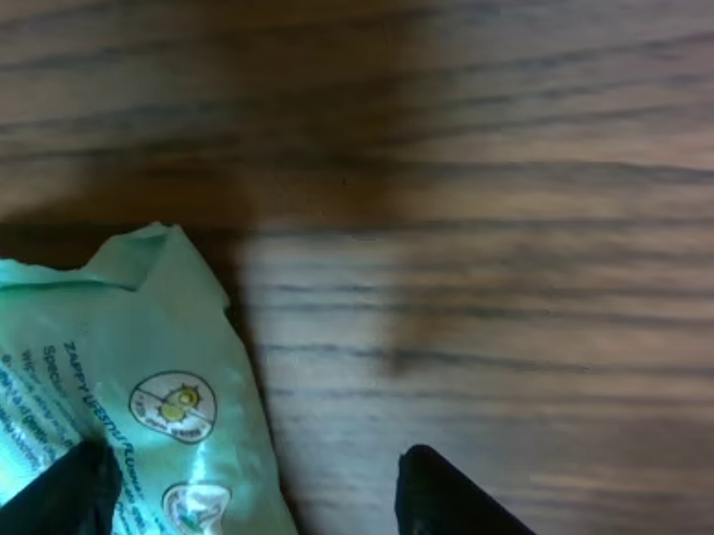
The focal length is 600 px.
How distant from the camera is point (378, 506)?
4.93 inches

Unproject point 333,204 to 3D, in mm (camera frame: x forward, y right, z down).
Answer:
(96, -4, -10)

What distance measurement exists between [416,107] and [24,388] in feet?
0.236

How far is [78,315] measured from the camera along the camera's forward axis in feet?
0.272

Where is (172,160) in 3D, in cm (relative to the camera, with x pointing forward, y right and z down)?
(9.0, -2.9, -1.7)

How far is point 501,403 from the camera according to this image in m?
0.116

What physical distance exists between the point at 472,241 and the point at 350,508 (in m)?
0.062

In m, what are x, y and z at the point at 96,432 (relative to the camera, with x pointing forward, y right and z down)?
(0.086, -0.039, 0.025)

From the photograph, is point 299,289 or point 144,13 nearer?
point 144,13

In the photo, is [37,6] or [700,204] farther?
[700,204]

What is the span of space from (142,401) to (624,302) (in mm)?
81

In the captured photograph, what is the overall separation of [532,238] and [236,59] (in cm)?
5.5

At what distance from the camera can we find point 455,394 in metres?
0.114

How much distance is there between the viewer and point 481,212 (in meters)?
0.099

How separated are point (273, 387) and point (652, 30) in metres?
0.081

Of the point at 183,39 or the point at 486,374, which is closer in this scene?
the point at 183,39

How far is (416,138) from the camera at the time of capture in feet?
0.304

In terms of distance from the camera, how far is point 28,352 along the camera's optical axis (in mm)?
82

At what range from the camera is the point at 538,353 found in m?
0.112

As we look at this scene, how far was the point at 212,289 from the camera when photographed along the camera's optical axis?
0.315 feet

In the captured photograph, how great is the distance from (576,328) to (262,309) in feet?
0.178
